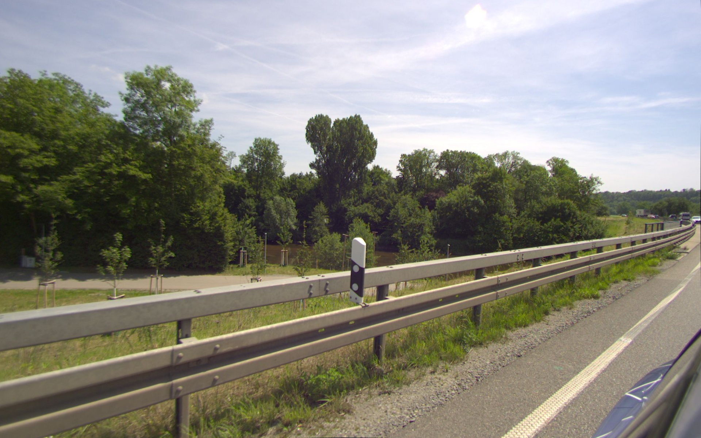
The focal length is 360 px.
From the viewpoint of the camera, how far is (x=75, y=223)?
1269 inches

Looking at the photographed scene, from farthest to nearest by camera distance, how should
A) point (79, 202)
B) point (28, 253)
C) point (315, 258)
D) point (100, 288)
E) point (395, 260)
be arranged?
point (315, 258), point (28, 253), point (79, 202), point (100, 288), point (395, 260)

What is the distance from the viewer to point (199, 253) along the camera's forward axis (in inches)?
1409

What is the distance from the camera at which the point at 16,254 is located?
33934 mm

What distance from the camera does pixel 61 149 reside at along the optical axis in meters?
32.0

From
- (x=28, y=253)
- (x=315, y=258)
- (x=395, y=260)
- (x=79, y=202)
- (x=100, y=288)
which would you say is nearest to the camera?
(x=395, y=260)

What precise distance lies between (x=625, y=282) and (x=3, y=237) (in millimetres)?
47070

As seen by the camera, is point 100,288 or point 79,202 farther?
point 79,202

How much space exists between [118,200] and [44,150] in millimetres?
9512

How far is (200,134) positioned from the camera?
34446mm

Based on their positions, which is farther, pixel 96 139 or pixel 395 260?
pixel 96 139

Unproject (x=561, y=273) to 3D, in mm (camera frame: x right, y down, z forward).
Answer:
(3697, 976, 6216)

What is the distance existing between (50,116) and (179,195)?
13058mm

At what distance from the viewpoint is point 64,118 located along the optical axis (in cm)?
3412

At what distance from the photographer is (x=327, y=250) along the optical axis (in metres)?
46.1

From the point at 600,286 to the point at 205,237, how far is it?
1448 inches

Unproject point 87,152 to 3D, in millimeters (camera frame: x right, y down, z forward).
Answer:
(-27053, -6343, 37922)

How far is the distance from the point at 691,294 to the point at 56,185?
37.9 metres

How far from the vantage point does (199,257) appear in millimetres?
35872

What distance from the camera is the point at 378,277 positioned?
38.4 metres

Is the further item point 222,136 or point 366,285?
point 222,136

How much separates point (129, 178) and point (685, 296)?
40.8 metres

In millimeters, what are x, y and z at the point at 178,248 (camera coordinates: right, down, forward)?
(-16248, 3158, 35140)
